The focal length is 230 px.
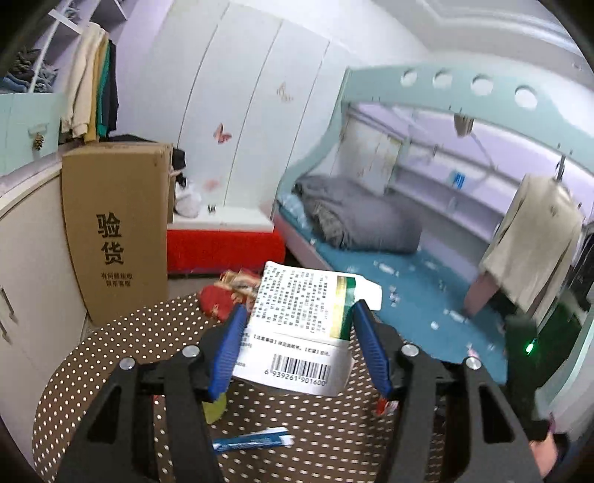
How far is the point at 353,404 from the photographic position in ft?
0.716

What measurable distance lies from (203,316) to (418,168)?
2243 mm

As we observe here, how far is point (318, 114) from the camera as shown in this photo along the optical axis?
1.511m

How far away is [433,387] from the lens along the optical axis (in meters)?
0.051

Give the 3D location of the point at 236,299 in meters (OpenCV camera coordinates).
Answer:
(-0.082, 0.067, 0.289)

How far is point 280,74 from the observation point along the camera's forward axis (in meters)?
1.234

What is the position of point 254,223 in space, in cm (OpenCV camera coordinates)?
(-28.3, -16.1, 144.2)

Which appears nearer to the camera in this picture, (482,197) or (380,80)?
(380,80)

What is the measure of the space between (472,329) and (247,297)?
4.025 ft

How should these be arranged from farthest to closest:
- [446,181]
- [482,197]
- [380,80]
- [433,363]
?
[446,181], [482,197], [380,80], [433,363]

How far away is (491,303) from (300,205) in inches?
63.32

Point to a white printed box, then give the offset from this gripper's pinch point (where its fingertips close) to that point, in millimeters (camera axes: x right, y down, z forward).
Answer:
(297,327), offset (0, 6, -18)

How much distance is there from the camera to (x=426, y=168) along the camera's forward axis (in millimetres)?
1826

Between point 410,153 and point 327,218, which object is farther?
point 410,153

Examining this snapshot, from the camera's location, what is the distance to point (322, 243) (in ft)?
4.373

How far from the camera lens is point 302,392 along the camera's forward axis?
0.096 m

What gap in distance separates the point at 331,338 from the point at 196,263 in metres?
1.346

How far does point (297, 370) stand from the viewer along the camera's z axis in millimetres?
100
